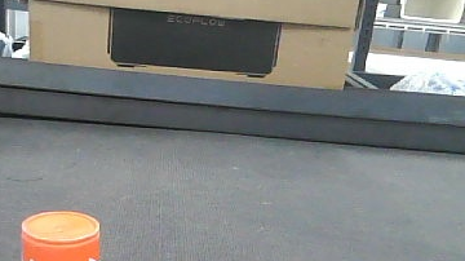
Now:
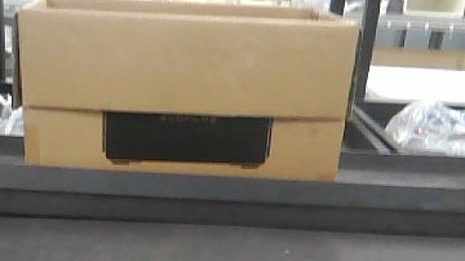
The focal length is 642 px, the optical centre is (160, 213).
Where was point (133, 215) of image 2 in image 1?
[136, 122]
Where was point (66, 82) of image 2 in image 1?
out of view
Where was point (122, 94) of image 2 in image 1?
out of view
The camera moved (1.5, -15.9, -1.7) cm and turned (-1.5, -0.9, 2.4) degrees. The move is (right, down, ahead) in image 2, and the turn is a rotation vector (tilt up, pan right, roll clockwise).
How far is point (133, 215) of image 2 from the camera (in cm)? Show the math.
In image 1: (136, 122)
Lens distortion: small
Corrected for the turn = (136, 122) rotated by (1.5, 0.9, -2.4) degrees = (142, 106)
Shift in y = 106 - 215 = -109 px
Pixels from centre = 106 - 213 = -107 px
Depth = (focal length * move down - pixels from centre * move ahead) / shift = (642 * (-15.9) - (-107) * (-1.7)) / (-109) = (-10207.8 - 181.9) / (-109) = -10389.7 / (-109) = 95.3 cm
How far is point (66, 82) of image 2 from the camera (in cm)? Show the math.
In image 1: out of view, so can't triangulate
Depth by eye: about 90.7 cm
